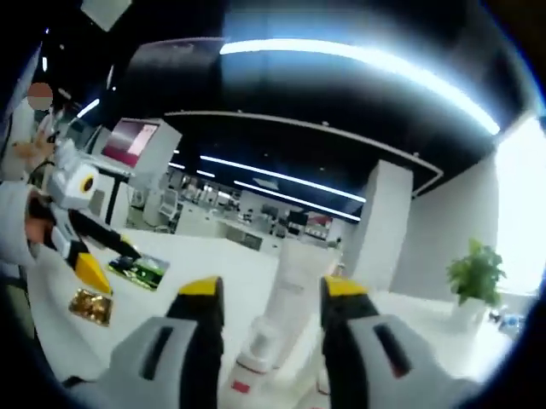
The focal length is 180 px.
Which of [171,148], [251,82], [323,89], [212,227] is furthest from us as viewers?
[171,148]

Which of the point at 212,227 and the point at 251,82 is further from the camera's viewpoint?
the point at 212,227

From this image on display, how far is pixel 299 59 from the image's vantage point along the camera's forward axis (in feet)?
5.533

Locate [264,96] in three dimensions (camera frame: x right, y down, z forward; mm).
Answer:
(-136, -1736, 2591)

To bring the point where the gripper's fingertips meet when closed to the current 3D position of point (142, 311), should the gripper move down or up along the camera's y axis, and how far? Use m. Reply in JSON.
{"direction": "down", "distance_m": 0.110}

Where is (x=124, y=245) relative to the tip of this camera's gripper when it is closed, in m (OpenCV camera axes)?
(-0.245, 0.015, 0.078)

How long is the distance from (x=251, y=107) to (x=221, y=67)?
3.245 ft

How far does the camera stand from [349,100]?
6.732 feet

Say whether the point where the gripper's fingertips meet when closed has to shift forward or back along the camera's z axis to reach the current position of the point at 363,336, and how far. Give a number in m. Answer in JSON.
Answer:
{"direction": "back", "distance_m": 0.085}

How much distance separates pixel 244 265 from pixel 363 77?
2.318 metres

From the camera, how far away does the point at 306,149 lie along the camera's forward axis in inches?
142.98

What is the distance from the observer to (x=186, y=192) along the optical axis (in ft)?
15.892

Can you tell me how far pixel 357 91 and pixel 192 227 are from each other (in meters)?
3.315

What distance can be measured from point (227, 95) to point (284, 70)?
4.294ft

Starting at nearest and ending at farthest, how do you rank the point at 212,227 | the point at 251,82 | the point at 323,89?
the point at 323,89, the point at 251,82, the point at 212,227

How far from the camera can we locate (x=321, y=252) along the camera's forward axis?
17.0 cm

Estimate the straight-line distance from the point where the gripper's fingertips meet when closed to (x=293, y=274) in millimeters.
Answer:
43

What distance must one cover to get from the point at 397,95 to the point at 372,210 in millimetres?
1873

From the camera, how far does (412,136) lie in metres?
2.011

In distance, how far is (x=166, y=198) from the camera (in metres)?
3.096

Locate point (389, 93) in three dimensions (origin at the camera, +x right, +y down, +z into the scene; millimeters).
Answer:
(1474, -1366, 1578)

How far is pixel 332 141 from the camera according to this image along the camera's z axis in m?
3.039

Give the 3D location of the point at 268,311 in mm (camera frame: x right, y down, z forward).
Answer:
(-4, 117, 164)

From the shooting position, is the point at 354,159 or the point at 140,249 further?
the point at 354,159

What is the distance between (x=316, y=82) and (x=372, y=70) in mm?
809

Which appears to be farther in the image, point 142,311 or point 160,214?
point 160,214

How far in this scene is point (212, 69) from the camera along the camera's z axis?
218.8 centimetres
